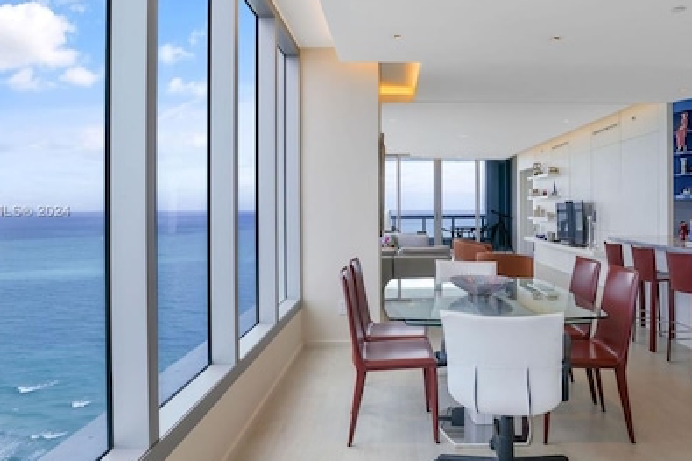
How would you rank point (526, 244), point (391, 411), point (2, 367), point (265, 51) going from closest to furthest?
point (2, 367) → point (391, 411) → point (265, 51) → point (526, 244)

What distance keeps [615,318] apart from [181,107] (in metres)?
2.79

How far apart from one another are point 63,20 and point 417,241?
805cm

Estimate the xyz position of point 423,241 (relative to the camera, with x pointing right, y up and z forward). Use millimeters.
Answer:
(1395, -179, 9509)

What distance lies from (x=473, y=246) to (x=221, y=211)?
12.5ft

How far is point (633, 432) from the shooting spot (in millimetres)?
2925

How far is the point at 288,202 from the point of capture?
16.9ft

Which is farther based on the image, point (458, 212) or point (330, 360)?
point (458, 212)

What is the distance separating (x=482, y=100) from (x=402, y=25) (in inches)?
116

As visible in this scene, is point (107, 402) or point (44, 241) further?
point (107, 402)

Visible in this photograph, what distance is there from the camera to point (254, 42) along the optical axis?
4242 millimetres

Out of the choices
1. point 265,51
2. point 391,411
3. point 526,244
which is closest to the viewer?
point 391,411

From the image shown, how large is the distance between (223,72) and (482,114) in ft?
18.4

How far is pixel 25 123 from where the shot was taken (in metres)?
1.65

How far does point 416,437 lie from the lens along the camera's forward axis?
315 cm

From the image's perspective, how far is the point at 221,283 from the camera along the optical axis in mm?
3156

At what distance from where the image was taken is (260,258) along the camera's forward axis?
4.27 m

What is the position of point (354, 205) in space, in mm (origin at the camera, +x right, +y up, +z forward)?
(100, 236, 5099)

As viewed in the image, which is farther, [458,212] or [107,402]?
[458,212]

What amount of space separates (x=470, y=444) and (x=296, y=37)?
12.0 feet

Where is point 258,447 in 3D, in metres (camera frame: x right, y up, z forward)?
(-0.47, -1.19, 3.10)

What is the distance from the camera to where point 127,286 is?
205 centimetres

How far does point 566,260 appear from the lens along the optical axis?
32.1ft
